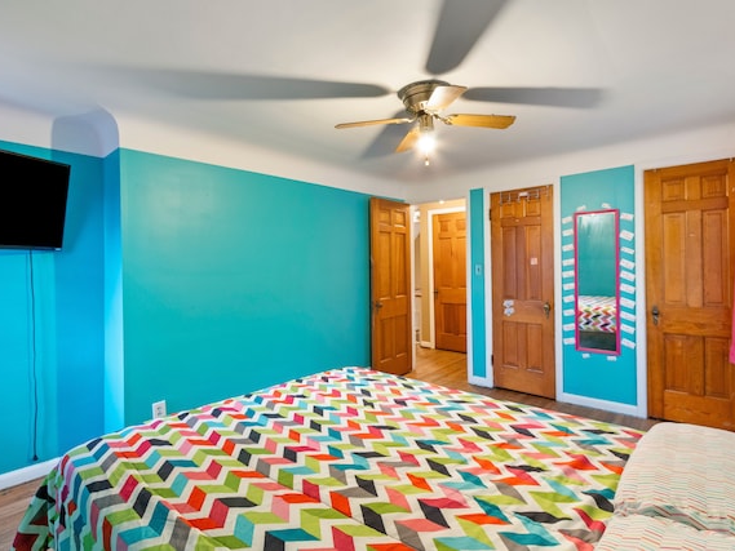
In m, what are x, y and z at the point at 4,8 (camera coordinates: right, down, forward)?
(-1.40, -1.03, 1.43)

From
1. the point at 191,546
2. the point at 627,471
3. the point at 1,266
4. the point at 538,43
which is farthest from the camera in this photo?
the point at 1,266

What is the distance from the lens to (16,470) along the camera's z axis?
7.63 feet

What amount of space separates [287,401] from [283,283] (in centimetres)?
168

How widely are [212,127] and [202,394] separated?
198 cm

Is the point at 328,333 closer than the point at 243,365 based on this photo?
No

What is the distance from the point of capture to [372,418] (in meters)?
1.69

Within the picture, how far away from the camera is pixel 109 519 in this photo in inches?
41.9

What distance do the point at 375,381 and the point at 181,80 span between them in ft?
6.51

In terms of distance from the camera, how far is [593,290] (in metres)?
3.55

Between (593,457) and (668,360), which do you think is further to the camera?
(668,360)

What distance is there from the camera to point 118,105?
90.3 inches

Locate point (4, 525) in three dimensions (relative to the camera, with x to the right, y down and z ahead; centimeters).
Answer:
(-192, 132, 196)

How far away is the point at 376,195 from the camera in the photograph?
14.6 feet

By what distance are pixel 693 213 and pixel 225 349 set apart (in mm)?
3854

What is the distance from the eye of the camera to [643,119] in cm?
281

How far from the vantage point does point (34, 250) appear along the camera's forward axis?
2391 mm

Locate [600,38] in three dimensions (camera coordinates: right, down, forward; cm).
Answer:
(106, -109, 179)

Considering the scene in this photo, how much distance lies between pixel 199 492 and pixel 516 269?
3.55 m

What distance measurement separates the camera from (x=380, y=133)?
2938 mm

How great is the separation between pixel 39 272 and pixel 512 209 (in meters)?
3.98

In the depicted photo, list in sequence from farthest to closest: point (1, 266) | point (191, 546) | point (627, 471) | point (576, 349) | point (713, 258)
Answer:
point (576, 349), point (713, 258), point (1, 266), point (627, 471), point (191, 546)

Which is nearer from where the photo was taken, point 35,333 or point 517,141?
point 35,333
